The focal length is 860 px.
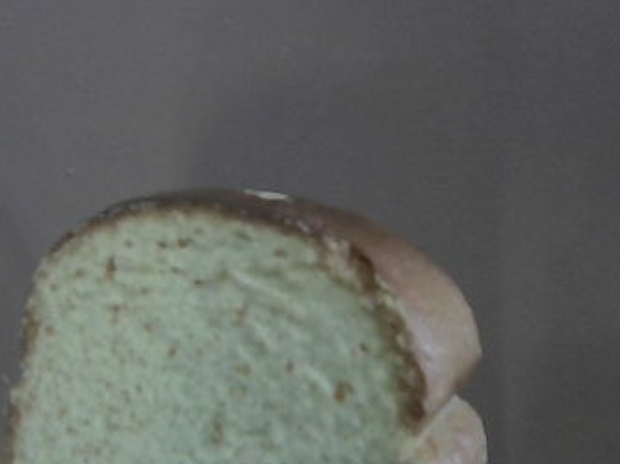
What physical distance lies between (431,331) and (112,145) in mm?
219

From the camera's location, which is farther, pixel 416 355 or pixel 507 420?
pixel 507 420

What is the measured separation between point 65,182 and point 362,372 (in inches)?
9.19

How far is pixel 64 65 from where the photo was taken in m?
0.343

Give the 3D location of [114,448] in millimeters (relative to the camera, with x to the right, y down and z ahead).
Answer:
(-36, 39, 159)

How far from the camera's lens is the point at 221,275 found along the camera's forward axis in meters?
0.147

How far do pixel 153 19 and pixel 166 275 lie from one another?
0.194 m

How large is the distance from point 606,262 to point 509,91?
58 millimetres

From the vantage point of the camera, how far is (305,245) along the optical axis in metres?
0.140

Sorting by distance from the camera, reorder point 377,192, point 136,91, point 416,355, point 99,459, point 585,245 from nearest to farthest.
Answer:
point 416,355 < point 99,459 < point 585,245 < point 377,192 < point 136,91

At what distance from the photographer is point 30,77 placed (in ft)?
1.153

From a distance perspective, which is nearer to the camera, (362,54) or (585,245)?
(585,245)

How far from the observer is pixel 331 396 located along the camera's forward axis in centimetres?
13.9

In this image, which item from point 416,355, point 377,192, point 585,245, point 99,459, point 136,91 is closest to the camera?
point 416,355

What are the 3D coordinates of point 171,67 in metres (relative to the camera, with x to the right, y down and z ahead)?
(-0.052, -0.061, 0.317)

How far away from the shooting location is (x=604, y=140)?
24.3 cm

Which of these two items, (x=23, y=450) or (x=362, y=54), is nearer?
(x=23, y=450)

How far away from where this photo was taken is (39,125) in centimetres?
34.8

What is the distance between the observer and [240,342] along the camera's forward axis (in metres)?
0.146

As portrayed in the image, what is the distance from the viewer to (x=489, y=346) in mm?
258

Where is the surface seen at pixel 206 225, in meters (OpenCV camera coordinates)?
(-0.018, -0.001, 0.147)
